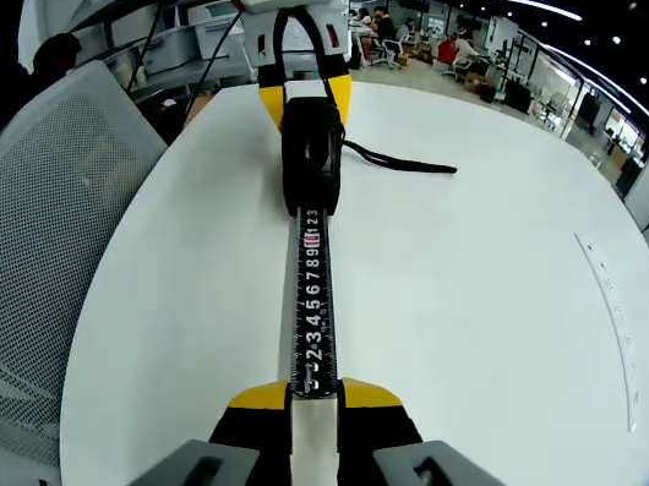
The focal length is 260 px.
The spot at pixel column 461, row 344 nearer to the lens than the spot at pixel column 263, row 116? Reply YES or NO.
Answer:
YES
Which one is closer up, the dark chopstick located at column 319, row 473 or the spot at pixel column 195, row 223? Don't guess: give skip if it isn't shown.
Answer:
skip
When you look at this picture and think about how far things are from the camera, which would you say is nearer, the spot at pixel column 413, row 329 or the spot at pixel column 363, row 105?
Answer:
spot at pixel column 413, row 329
